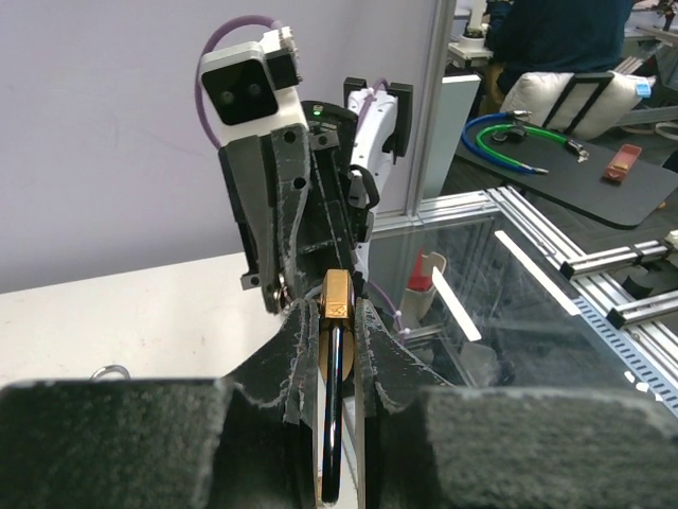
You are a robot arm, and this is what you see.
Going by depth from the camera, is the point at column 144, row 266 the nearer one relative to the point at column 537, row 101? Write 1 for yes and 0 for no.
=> 1
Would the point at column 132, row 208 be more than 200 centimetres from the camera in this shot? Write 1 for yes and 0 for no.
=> 0
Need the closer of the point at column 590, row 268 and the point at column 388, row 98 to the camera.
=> The point at column 388, row 98.
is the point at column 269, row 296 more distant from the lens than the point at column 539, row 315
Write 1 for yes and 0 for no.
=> 0
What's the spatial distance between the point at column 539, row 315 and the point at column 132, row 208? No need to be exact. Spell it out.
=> Seventy-five centimetres.
